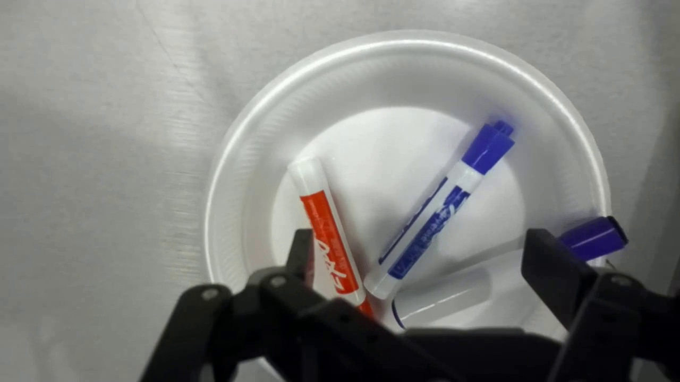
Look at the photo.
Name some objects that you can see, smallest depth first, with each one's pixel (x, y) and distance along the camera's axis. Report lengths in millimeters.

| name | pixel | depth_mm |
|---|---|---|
| blue marker | [491, 143] | 202 |
| red marker | [308, 175] | 214 |
| white foam bowl | [385, 114] | 220 |
| purple marker | [427, 302] | 236 |

